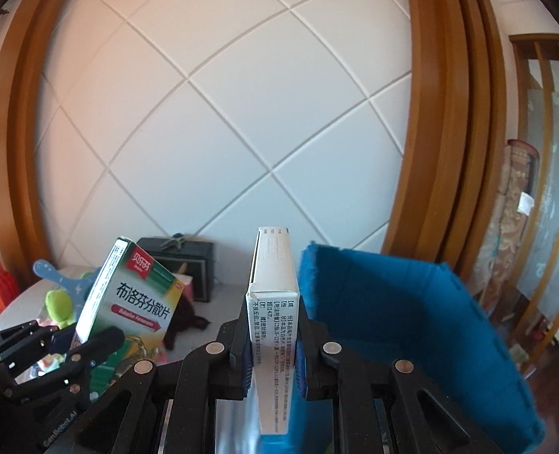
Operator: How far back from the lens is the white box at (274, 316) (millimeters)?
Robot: 86 mm
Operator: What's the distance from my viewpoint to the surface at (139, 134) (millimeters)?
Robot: 643 mm
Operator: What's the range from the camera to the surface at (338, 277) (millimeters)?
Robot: 607 mm
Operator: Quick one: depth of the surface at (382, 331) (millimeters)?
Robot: 632 mm
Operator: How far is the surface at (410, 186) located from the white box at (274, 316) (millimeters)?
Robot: 762 mm
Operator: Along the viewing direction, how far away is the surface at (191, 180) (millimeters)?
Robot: 724 mm
